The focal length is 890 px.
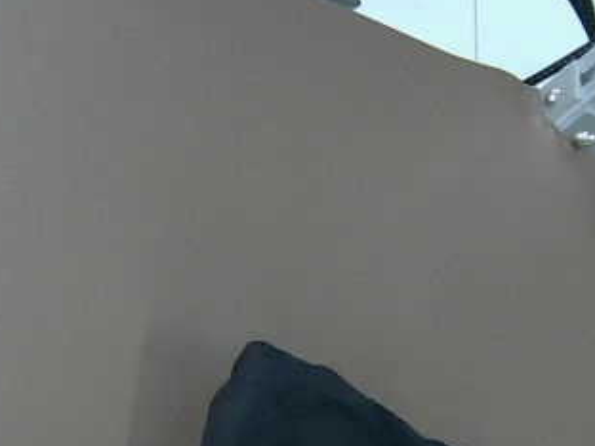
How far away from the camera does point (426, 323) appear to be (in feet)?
1.126

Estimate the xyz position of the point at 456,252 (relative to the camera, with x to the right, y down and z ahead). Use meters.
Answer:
(0.064, 0.012, 0.371)

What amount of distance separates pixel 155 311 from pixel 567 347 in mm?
177

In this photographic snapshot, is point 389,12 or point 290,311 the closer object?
point 290,311

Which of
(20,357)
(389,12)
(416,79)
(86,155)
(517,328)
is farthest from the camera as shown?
(389,12)

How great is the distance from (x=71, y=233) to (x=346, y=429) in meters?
0.111

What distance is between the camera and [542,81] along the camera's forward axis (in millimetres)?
458

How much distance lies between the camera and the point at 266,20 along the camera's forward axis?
1.271 ft

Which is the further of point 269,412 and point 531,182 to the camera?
point 531,182

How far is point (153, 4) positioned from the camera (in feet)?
1.191

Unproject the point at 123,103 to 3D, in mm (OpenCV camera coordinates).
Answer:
(-65, -44, 330)

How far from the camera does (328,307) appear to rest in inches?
12.79

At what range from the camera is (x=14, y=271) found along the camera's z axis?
10.67 inches

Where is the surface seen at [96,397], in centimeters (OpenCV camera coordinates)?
(-6.1, 5.3, 26.1)

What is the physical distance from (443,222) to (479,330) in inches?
1.93

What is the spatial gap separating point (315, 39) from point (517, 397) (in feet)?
0.563

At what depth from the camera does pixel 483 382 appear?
34.1 centimetres

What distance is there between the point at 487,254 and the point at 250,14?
14.0cm

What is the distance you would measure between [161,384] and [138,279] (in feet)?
0.125

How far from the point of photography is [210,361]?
0.289 metres

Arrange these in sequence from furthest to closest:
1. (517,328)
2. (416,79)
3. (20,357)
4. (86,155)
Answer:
(416,79) → (517,328) → (86,155) → (20,357)

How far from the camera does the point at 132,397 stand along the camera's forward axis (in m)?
0.267

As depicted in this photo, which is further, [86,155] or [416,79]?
[416,79]
